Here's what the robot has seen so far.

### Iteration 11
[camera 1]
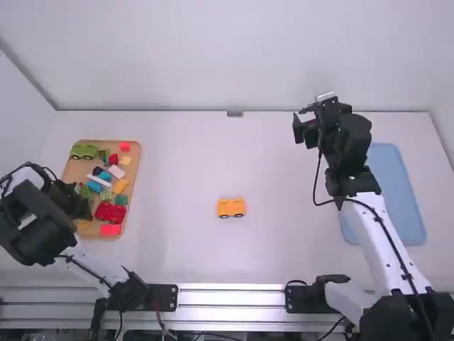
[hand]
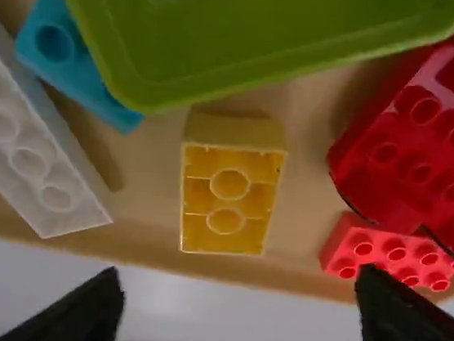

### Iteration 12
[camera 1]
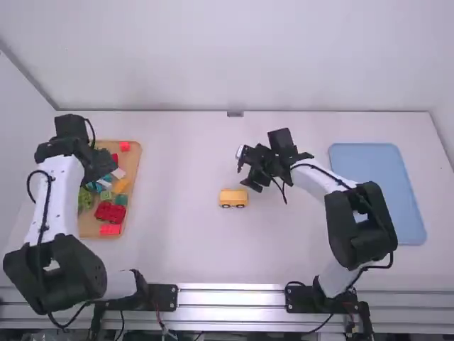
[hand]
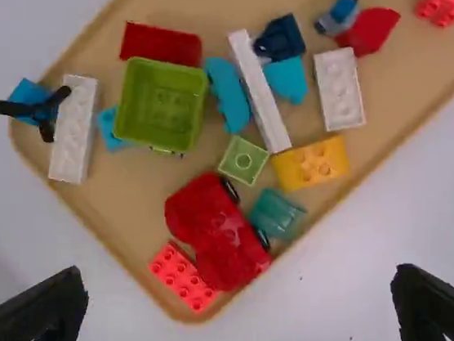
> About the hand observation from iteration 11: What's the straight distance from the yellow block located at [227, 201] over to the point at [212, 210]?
6mm
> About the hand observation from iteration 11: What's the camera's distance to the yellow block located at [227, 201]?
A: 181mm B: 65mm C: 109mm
C
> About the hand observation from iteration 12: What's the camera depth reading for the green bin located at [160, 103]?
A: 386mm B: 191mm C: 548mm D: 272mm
D
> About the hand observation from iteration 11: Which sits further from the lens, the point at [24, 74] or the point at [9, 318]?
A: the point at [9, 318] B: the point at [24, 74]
A
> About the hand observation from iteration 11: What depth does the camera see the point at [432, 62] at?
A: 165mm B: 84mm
B
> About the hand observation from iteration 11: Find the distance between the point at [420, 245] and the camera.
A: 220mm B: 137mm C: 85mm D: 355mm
B
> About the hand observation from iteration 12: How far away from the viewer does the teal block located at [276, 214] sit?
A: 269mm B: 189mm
A
